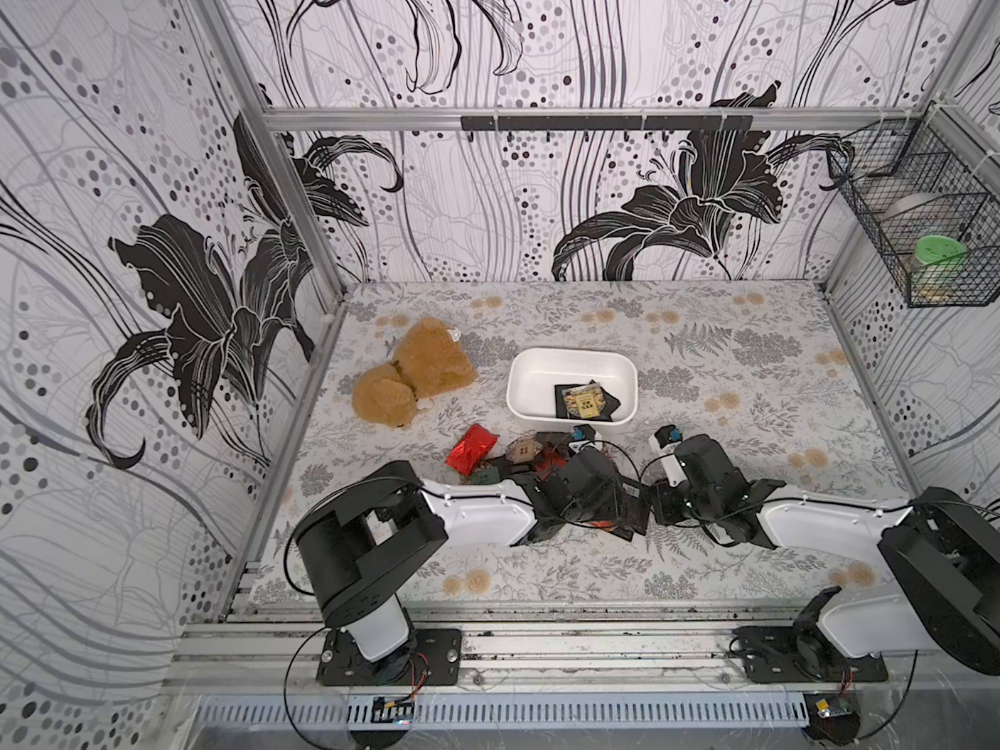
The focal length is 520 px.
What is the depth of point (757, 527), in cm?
63.7
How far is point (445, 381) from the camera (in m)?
1.009
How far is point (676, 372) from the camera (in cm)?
108.0
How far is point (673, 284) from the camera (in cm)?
125.0
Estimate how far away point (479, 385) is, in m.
1.067
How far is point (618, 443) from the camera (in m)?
0.973
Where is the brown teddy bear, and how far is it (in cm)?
(431, 360), 97.1 cm
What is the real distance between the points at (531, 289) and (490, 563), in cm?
61.9
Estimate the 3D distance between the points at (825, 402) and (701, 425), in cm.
26.2
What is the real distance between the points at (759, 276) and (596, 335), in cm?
44.5
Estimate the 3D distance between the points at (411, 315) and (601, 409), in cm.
49.5
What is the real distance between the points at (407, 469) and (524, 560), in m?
0.421
